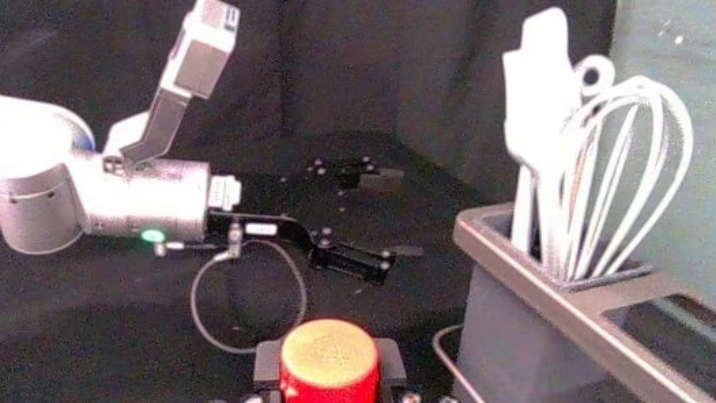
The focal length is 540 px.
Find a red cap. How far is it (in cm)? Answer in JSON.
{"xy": [328, 360], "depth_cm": 13.9}
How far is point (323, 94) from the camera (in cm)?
83.9
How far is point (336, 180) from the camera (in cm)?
40.7
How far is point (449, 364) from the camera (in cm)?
28.8
